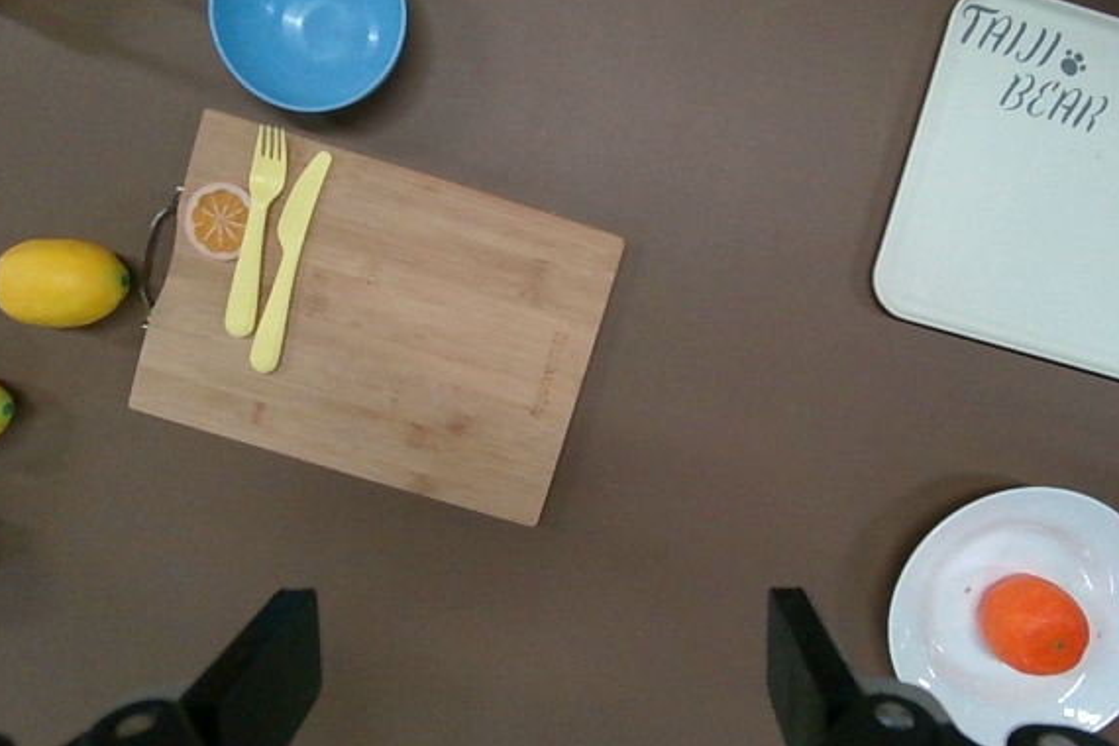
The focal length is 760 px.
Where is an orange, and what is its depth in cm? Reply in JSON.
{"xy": [1033, 627], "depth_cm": 57.6}
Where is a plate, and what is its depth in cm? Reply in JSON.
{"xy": [1061, 534], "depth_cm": 61.5}
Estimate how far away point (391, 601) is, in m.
0.610
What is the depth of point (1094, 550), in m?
0.615
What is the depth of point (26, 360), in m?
0.587
